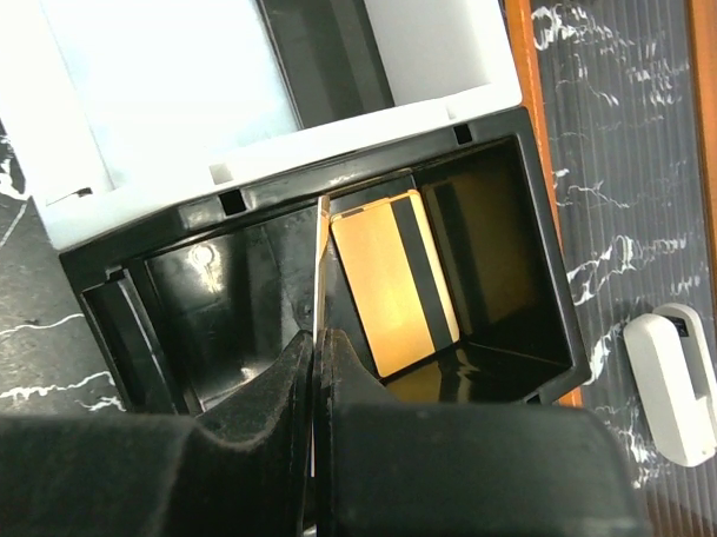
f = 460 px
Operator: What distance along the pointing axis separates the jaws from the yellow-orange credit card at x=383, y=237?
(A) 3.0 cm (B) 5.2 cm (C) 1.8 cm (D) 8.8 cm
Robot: D
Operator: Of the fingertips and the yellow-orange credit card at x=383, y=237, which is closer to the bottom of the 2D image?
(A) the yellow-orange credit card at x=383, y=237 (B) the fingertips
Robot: B
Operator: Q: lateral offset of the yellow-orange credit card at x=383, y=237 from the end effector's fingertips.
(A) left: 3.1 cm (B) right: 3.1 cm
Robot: B
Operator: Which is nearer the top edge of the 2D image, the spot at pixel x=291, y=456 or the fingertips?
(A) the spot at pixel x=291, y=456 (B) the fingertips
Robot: B
